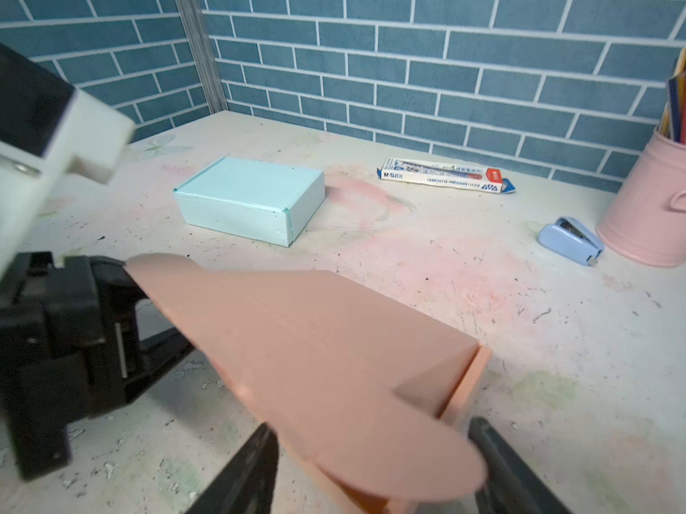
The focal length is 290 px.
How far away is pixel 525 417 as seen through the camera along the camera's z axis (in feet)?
0.643

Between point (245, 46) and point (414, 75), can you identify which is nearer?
point (414, 75)

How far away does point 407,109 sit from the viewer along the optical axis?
561 millimetres

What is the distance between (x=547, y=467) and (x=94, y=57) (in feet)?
2.804

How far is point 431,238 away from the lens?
0.353 meters

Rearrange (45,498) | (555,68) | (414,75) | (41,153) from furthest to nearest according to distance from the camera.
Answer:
(414,75), (555,68), (45,498), (41,153)

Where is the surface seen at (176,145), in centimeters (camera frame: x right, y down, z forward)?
(-31.7, -19.9, 59.8)

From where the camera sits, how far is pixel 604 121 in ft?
1.347

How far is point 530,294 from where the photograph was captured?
11.00 inches

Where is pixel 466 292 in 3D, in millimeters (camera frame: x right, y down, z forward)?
(127, 35, 285)

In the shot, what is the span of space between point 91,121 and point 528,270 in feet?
1.188

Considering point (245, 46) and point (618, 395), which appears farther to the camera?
point (245, 46)

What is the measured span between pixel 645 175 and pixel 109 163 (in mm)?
447

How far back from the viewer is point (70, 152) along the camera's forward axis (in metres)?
0.132

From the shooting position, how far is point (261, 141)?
1.977 feet

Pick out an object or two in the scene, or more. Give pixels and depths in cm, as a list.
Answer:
- closed light blue box (252,200): 34.8 cm

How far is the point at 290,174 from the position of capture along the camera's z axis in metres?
0.393

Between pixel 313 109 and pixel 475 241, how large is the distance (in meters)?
0.493
